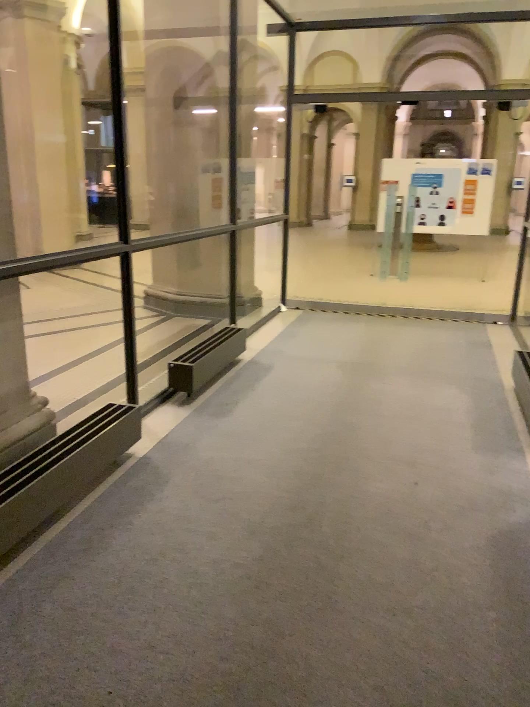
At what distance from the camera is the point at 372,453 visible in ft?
11.3

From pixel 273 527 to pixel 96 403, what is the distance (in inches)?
75.0

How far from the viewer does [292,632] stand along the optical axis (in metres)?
2.06

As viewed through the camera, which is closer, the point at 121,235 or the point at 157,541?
the point at 157,541

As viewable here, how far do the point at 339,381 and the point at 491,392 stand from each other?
1.15 meters

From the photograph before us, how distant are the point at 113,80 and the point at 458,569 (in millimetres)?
3064

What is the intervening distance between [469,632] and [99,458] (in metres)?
1.91

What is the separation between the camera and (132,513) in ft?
9.14

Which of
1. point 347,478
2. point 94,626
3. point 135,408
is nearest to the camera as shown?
point 94,626

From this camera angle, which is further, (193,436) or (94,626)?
(193,436)

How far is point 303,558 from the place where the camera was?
8.13ft

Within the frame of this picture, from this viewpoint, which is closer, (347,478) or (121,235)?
(347,478)

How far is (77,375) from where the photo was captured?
4691 millimetres

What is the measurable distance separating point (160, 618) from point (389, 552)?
1.00m

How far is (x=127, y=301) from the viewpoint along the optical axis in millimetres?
3629

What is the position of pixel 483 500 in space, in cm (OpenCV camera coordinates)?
(110, 77, 294)

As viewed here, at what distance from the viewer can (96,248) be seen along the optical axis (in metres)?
3.32

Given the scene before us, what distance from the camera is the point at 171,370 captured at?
4.22m

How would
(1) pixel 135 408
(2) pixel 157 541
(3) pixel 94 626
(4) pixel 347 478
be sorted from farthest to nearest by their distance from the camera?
1. (1) pixel 135 408
2. (4) pixel 347 478
3. (2) pixel 157 541
4. (3) pixel 94 626

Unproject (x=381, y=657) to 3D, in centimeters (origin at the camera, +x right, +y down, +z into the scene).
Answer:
(39, 104, 196)

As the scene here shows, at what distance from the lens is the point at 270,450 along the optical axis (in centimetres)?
348

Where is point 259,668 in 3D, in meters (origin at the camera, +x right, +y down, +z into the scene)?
(-0.01, 1.05, 1.91)

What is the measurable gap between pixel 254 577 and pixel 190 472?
0.95 metres
